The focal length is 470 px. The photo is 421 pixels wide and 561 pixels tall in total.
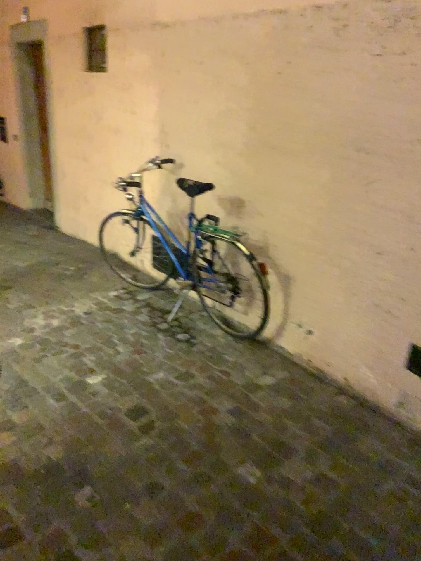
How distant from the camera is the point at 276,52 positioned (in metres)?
2.37

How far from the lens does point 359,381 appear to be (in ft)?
7.34

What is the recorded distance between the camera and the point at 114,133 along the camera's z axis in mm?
4137

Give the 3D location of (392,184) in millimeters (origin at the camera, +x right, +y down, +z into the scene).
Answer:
(762, -377, 1948)

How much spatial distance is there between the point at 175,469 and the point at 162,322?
1.40m

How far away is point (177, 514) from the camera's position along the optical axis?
1.56 meters

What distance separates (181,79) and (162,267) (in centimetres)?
147

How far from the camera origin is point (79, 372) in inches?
96.3

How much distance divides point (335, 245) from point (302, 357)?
2.25ft

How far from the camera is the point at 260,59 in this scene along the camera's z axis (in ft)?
8.14

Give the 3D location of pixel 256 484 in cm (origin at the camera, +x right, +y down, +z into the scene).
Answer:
(17, 76, 170)

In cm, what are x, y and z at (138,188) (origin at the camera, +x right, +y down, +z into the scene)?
(-46, -56, 302)

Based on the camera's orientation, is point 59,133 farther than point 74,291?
Yes

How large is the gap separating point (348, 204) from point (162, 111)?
181cm

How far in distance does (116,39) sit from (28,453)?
332 centimetres

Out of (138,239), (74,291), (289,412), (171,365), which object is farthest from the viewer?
(138,239)

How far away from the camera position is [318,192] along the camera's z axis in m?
2.31

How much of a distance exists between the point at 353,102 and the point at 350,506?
1.62m

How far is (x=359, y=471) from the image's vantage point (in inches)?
70.8

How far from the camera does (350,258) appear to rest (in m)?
2.20

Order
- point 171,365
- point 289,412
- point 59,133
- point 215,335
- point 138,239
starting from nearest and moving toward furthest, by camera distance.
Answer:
1. point 289,412
2. point 171,365
3. point 215,335
4. point 138,239
5. point 59,133

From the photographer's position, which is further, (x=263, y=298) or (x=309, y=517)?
(x=263, y=298)

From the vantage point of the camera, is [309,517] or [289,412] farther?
[289,412]
